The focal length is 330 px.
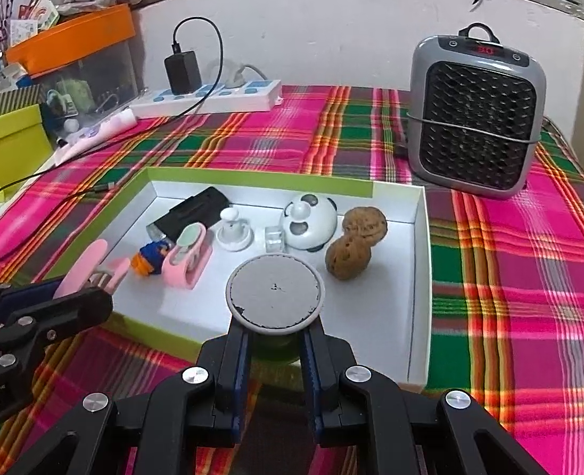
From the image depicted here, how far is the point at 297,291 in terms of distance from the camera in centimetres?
10.9

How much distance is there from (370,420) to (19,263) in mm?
346

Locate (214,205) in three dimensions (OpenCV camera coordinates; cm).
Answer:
(-6.0, -2.5, 25.2)

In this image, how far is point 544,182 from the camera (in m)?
0.273

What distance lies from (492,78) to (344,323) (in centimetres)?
20.5

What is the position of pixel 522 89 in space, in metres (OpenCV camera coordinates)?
(0.175, -0.108, 0.181)

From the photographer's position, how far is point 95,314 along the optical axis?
132 millimetres

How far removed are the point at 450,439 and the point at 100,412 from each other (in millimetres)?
80

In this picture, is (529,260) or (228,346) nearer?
(228,346)

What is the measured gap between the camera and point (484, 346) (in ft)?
0.533

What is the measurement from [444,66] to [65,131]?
62.8 centimetres

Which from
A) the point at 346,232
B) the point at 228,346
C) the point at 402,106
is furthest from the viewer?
the point at 402,106

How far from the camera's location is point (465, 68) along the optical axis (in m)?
0.195

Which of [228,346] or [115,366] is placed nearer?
[228,346]

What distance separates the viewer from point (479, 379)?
14.9 cm

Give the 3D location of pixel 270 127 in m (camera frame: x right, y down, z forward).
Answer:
(-0.025, -0.137, 0.390)

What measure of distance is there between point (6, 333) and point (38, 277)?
0.192 m

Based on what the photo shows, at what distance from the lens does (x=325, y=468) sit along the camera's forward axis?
12.7 centimetres

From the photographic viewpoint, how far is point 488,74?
7.44 inches

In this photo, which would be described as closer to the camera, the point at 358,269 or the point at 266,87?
the point at 358,269

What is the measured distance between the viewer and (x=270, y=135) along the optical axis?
0.374 meters

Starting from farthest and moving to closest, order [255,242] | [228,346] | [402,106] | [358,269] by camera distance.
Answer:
[402,106] → [255,242] → [358,269] → [228,346]
